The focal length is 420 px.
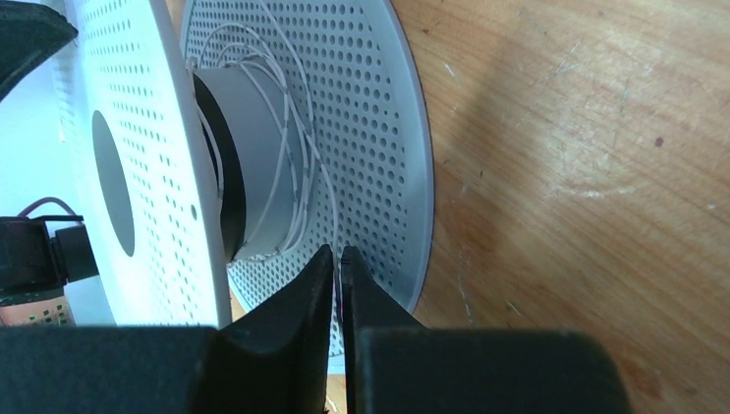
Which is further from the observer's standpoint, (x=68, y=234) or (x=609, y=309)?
(x=68, y=234)

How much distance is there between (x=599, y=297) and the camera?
9.3 centimetres

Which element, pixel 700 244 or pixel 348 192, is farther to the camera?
pixel 348 192

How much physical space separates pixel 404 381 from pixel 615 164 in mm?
75

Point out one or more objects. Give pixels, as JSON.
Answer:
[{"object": "cable", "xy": [283, 154]}]

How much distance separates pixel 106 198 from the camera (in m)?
0.17

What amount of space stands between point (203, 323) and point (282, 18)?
0.379ft

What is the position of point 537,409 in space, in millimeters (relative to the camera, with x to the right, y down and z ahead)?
(12, 14, 30)

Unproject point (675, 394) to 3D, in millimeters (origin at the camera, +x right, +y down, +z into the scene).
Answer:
(63, 38, 86)

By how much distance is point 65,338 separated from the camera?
3.2 centimetres

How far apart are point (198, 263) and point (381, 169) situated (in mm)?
67

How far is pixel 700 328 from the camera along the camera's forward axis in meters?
0.08

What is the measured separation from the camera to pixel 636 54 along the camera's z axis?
0.08m

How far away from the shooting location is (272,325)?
8.0cm

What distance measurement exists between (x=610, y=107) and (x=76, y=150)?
0.22 m

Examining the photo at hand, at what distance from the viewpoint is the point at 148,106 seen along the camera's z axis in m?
0.09

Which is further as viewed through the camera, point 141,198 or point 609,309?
point 141,198

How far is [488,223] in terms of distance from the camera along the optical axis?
111 millimetres
